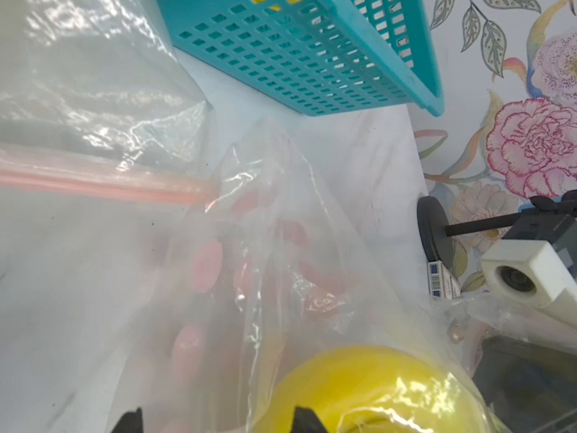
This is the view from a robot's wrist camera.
Please tell me the depth of pixel (360, 24) as seen from the camera.
1. 19.2 cm
2. 6.0 cm
3. 10.8 cm
4. 34.3 cm
1. 19.2 cm
Camera-to-pixel (415, 196) range?
1. 35.5 cm
2. 61.7 cm
2. 61.7 cm
How far is pixel (265, 85) from where the picture was taken?
1. 58.2 cm
2. 28.0 cm
2. 28.0 cm
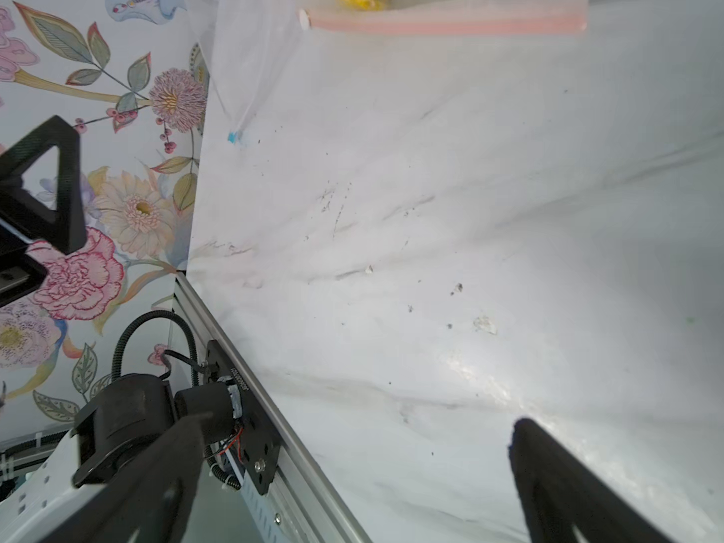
Please tell me the depth of pixel (455, 235) as seen from the camera.
1. 20.0 cm
2. 10.2 cm
1. 20.0 cm
Camera-to-pixel (412, 459) range?
1. 22.7 cm
2. 11.4 cm
1. 22.7 cm
How far is pixel (283, 118) from where the picture was taken?
1. 159.1 cm
2. 73.8 cm
3. 34.2 cm
3. 34.2 cm
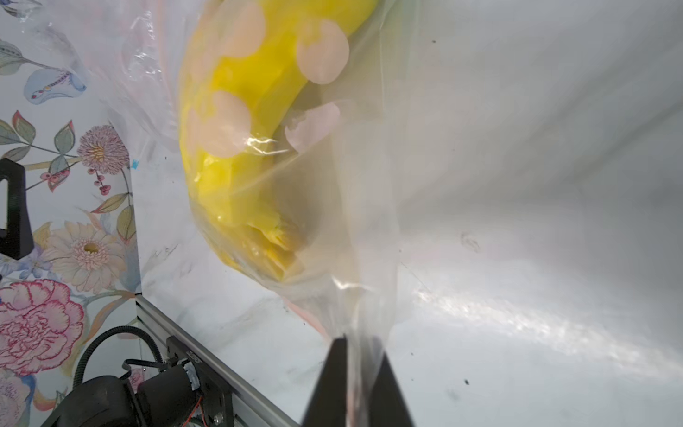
Please tell me the depth of pixel (268, 414) as seen from the camera.
1. 74.9 cm
2. 34.1 cm
3. 7.1 cm
4. 15.6 cm
2. 34.1 cm
Camera-to-pixel (244, 403) range?
1. 23.6 cm
2. 37.7 cm
2. 37.7 cm
How far is pixel (66, 339) from where the picture was taken?
1. 62.8 cm
2. 29.9 cm
3. 20.6 cm
4. 43.3 cm
1. 62.8 cm
